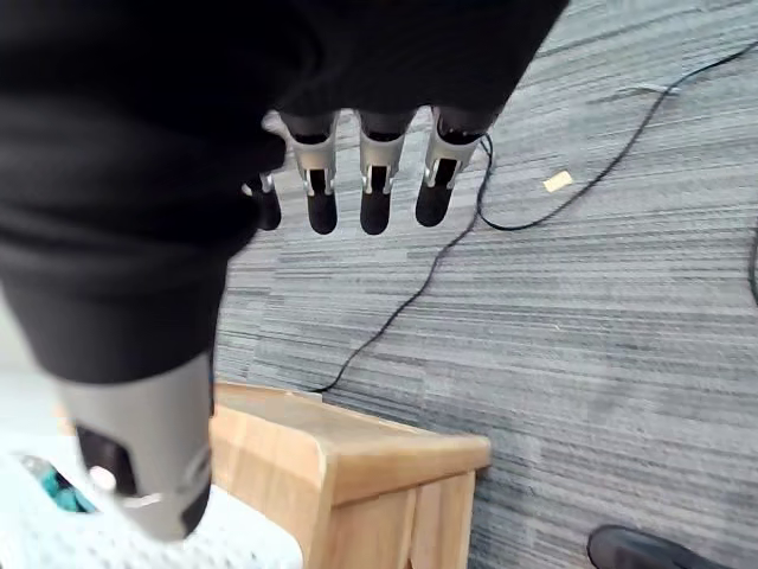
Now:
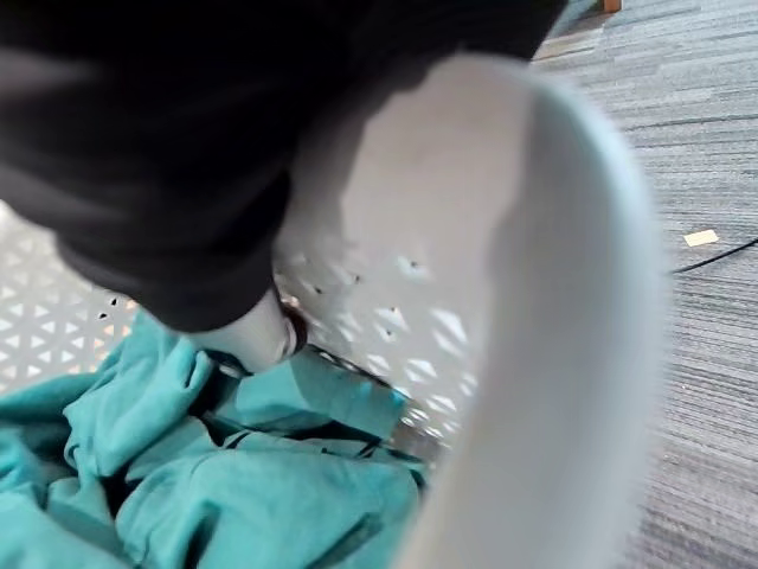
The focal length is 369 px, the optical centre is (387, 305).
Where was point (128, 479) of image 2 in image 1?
on the gripper
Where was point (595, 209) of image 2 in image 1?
out of view
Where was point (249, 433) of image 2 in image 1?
out of view
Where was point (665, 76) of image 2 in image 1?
out of view
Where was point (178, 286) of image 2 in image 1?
on the gripper
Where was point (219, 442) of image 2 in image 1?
out of view
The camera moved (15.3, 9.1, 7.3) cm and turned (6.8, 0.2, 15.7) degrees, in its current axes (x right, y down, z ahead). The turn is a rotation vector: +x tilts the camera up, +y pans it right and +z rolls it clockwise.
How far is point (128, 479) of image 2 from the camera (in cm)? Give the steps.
Same point in image 1: it moves with the camera, so can't triangulate
Depth by eye ≈ 5.5 cm
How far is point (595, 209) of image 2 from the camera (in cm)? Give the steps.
Same point in image 1: out of view, so can't triangulate
Depth by eye ≈ 6.0 cm
